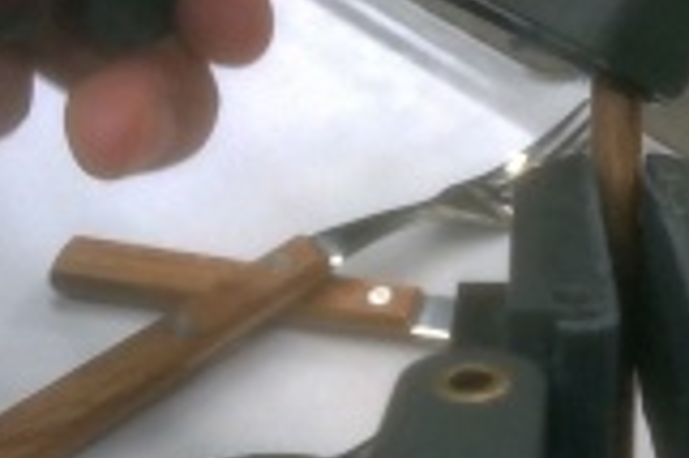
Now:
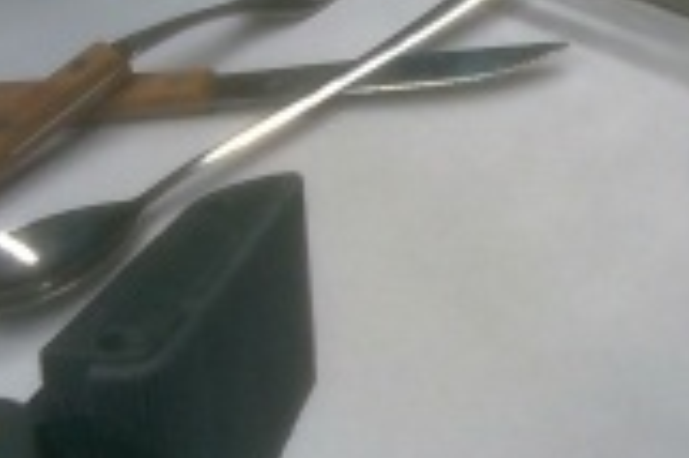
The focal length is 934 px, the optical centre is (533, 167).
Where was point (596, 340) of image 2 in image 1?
out of view
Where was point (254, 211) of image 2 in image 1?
on the gripper
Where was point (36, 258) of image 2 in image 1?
out of view
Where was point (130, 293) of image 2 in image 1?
on the gripper
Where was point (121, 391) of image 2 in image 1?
on the gripper
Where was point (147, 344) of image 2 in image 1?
on the gripper
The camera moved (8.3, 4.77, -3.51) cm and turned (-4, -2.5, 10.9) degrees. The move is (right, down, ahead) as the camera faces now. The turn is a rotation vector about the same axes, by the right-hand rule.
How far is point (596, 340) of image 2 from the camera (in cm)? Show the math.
Match in image 1: out of view, so can't triangulate
Estimated depth ≈ 20.2 cm
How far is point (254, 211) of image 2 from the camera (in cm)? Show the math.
Match in image 1: it moves with the camera, so can't triangulate
Estimated depth ≈ 9.0 cm
